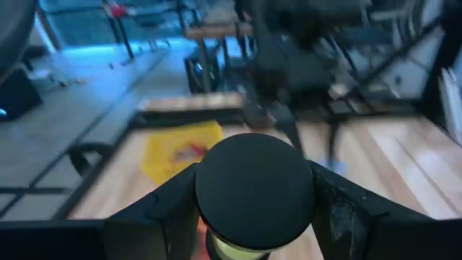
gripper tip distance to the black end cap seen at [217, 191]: 29 mm
